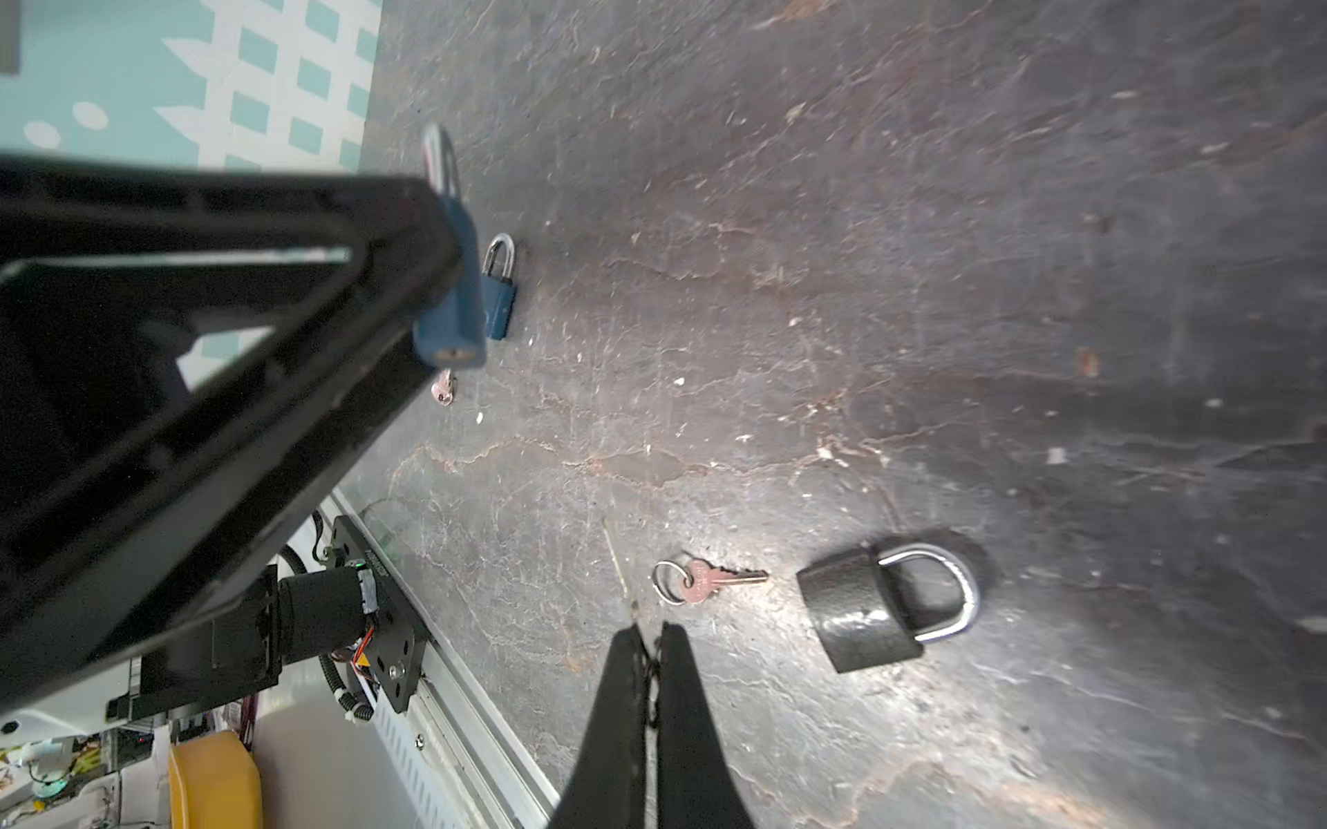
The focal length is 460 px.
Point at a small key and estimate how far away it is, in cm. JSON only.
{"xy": [707, 577], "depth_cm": 19.7}
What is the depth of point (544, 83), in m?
0.296
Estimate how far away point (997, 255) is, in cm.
14.1
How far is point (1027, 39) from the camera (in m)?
0.139
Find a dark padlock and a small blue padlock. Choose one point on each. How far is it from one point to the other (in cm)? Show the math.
Dark padlock: at (864, 631), depth ≈ 14.8 cm
Small blue padlock: at (500, 289), depth ≈ 29.5 cm
Offset in the image plane ≈ 21.2 cm
Depth offset = 29.5 - 14.8 = 14.7 cm
Distance = √(offset in the image plane² + depth offset²) = √(21.2² + 14.7²) = 25.8 cm
